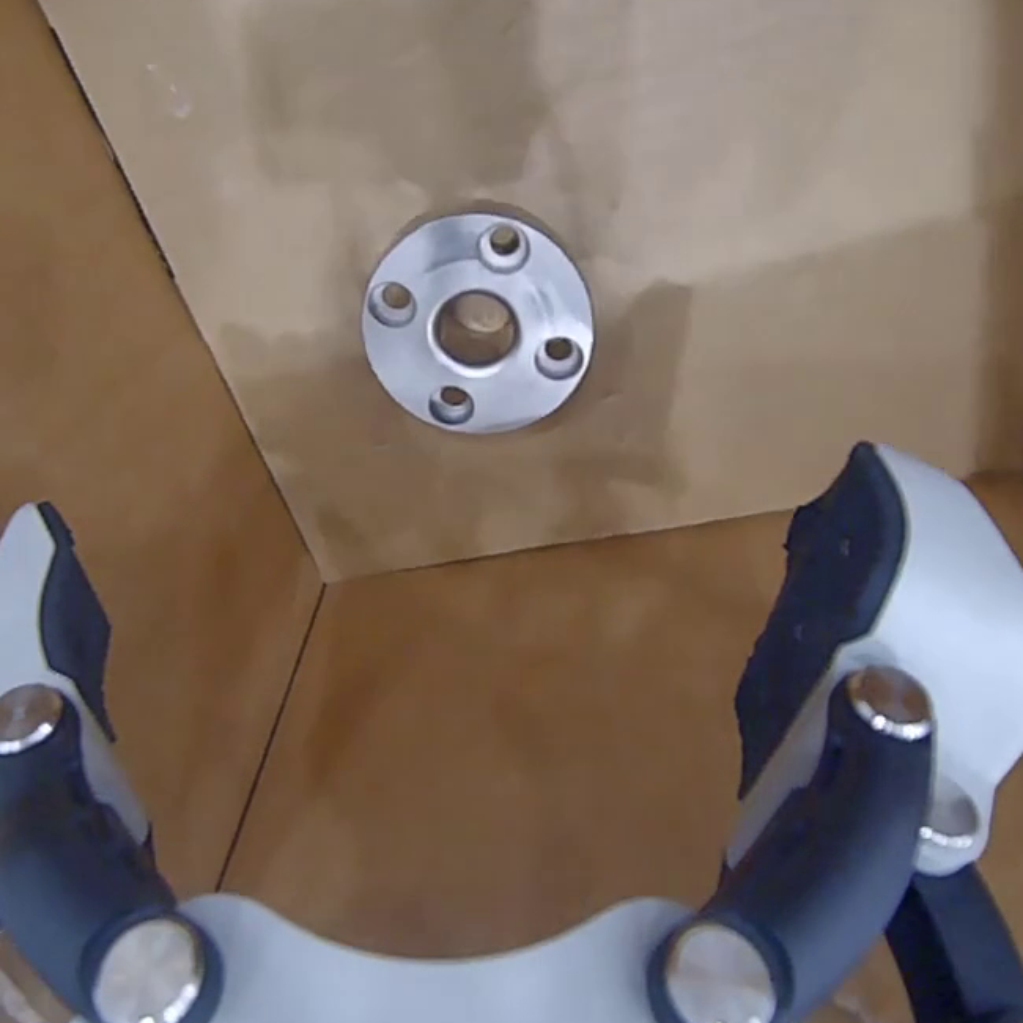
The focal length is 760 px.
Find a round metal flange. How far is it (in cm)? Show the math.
Position in the image: (480, 317)
Opposite edges: (362, 321), (594, 321)
Size in pixels = 594 - 362 = 232 px
Actual size: about 5.5 cm
Depth = focal length * actual size / size in pixels = 760 * 5.5 / 232 = 18.0 cm
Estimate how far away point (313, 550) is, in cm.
25.2
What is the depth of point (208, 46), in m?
0.17
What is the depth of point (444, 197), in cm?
18.6
